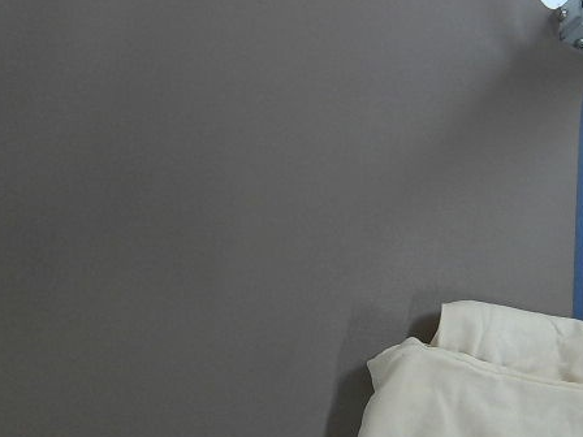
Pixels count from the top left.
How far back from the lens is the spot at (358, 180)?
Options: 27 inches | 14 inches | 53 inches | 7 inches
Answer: 14 inches
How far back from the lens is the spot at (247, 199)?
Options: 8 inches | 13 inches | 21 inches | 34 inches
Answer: 13 inches
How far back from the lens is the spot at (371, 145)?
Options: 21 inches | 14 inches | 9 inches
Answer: 14 inches
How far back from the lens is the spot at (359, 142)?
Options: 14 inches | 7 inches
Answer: 14 inches
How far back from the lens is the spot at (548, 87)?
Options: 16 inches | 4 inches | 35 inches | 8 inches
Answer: 16 inches
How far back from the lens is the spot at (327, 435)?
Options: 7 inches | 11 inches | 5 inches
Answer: 11 inches
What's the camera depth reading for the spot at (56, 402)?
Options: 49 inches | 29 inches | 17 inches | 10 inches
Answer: 10 inches
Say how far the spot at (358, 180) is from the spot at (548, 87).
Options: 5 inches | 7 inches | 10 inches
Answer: 7 inches
